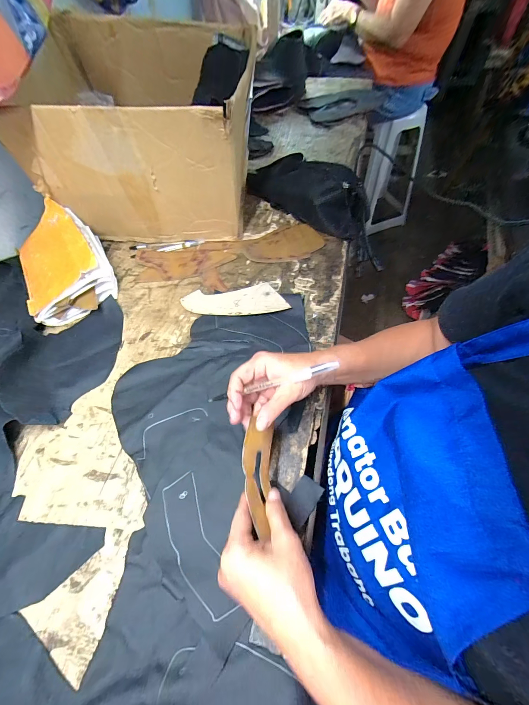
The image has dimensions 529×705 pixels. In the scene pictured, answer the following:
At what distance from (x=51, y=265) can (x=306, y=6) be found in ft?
6.889

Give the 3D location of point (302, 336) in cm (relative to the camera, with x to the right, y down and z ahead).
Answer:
(6.1, -2.6, 45.9)

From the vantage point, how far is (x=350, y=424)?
0.339 m

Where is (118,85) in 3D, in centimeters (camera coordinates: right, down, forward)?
(-33.0, -60.1, 63.8)

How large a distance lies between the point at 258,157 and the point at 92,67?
1.299 feet

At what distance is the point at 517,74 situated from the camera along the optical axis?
118.5 centimetres

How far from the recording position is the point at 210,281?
1.760 feet

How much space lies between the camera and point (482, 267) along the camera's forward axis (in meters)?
1.280

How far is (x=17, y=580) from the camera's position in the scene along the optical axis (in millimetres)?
303

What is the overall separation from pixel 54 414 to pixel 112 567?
8.29 inches

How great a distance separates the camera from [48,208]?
525mm

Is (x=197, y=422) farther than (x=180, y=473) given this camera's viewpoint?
Yes

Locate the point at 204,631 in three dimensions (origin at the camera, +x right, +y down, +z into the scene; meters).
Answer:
(-0.057, 0.266, 0.269)

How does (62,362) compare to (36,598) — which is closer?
(36,598)

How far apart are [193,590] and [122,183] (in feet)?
1.904

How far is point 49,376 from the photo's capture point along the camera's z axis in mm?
426

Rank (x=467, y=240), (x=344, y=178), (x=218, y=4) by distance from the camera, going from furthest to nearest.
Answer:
(x=467, y=240), (x=218, y=4), (x=344, y=178)

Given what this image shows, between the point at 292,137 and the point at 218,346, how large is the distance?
722 millimetres

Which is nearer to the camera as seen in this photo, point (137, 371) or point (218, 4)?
point (137, 371)

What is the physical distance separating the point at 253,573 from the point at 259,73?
1.217 metres

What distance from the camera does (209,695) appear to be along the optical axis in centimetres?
24.6

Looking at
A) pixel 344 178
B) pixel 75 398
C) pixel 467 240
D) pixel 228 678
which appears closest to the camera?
pixel 228 678

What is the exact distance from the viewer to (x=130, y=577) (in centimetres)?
30.0
